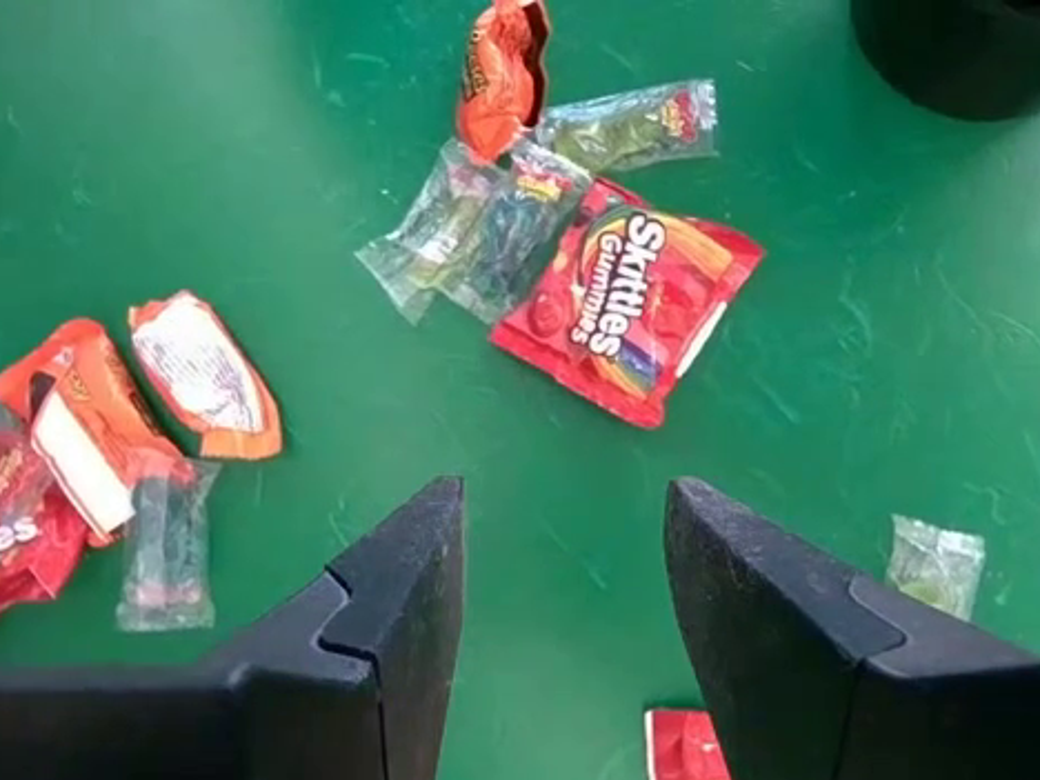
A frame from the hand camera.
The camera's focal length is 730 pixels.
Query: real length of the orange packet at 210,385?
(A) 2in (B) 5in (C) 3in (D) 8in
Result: C
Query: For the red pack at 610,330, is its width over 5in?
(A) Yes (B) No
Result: B
